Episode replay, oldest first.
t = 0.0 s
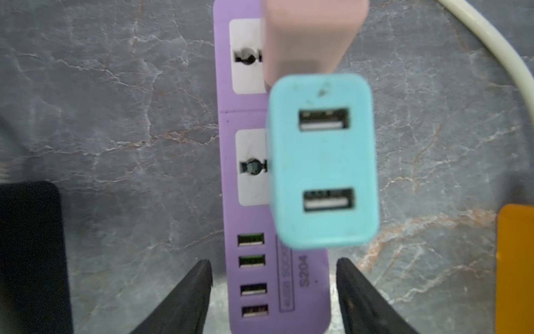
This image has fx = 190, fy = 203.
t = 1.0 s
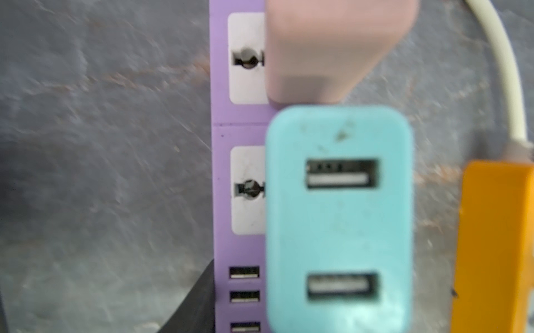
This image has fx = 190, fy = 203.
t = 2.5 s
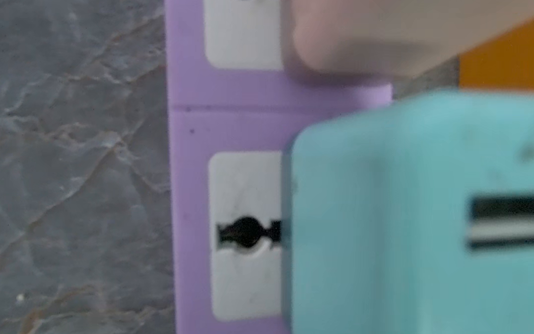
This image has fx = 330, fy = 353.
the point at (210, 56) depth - 0.068 m
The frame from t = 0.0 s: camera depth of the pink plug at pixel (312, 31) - 0.046 m
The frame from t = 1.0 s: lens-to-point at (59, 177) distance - 0.098 m
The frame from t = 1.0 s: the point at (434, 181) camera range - 0.124 m
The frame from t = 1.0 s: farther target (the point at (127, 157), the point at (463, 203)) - the point at (463, 203)
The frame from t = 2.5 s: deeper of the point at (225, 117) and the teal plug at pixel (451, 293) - the point at (225, 117)
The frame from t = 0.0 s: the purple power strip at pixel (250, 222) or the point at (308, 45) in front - the point at (308, 45)
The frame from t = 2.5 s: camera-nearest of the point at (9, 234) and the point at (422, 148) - the point at (422, 148)
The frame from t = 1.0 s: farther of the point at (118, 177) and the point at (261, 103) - the point at (118, 177)
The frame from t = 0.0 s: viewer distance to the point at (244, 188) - 0.088 m
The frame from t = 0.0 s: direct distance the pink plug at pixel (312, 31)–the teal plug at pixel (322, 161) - 0.030 m
